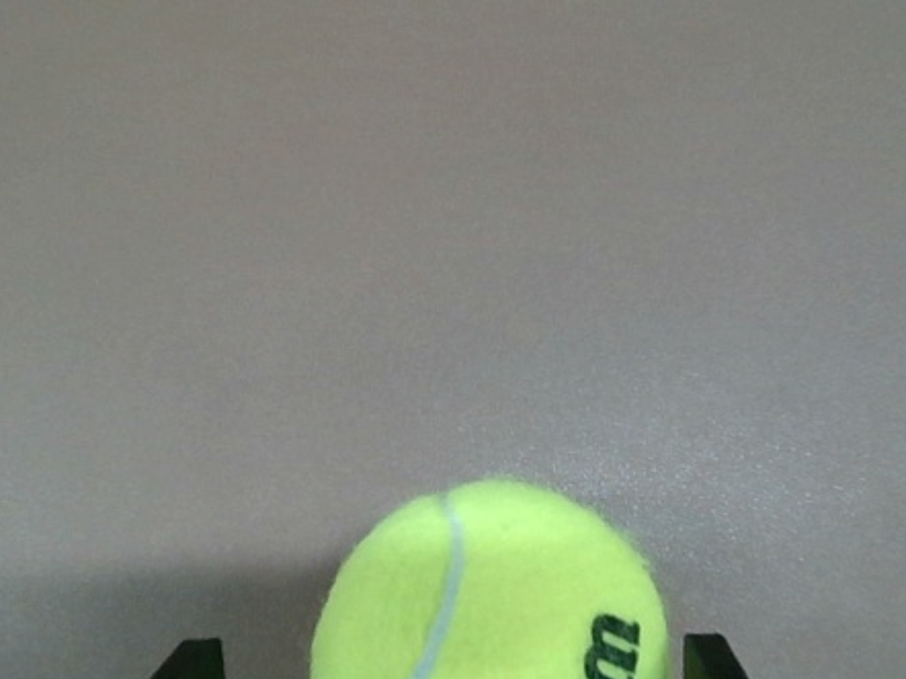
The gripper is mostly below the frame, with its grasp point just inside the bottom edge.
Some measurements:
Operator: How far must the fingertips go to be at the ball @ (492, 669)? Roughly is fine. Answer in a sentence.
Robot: The distance separating the ball @ (492, 669) from the fingertips is 4 centimetres.
